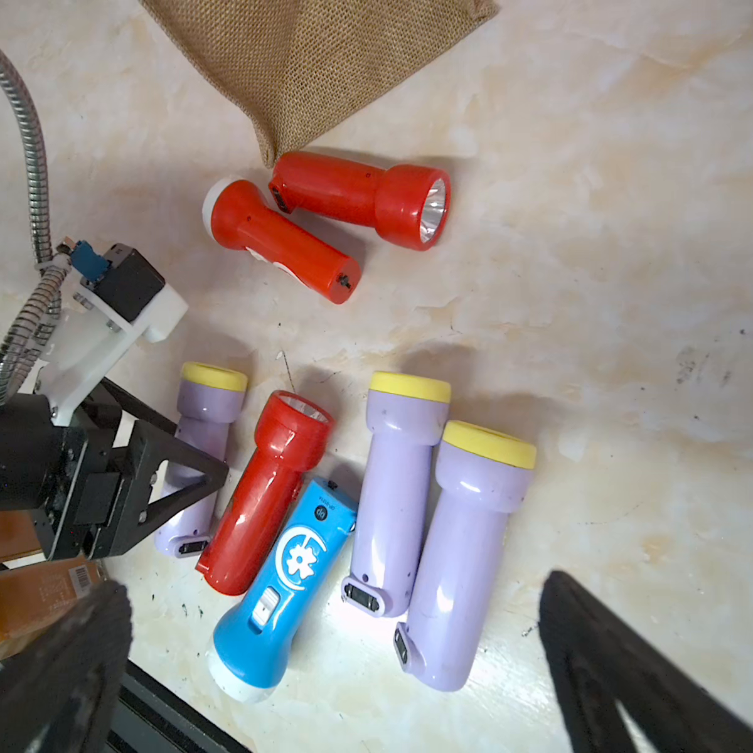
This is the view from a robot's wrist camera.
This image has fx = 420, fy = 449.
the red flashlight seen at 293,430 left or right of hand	Left.
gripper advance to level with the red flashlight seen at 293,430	142 millimeters.
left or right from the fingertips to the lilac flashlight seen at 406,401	Right.
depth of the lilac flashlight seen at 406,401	225 millimeters.
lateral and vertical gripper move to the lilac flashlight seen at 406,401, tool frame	37 millimeters to the right, 30 millimeters down.
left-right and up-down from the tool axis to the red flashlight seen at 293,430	26 millimeters to the left, 56 millimeters down.
